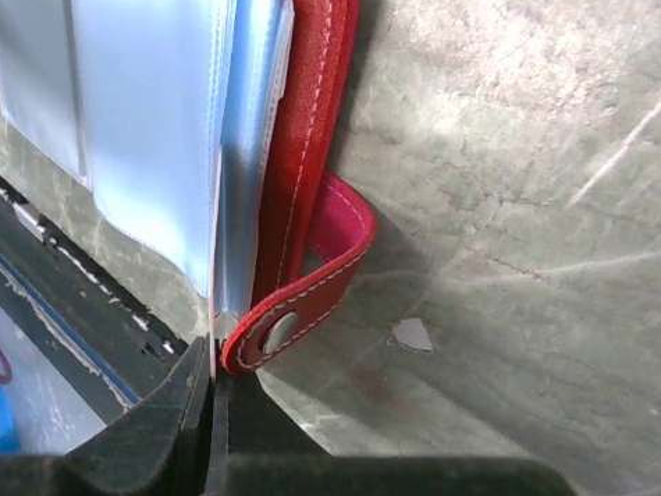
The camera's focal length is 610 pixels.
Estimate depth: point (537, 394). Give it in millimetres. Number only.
125
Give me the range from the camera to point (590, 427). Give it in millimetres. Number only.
120
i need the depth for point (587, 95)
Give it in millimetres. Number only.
95
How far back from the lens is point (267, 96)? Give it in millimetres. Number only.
122
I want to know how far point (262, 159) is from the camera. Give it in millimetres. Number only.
131
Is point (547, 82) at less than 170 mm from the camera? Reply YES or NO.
YES
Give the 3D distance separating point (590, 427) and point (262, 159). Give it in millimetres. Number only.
83
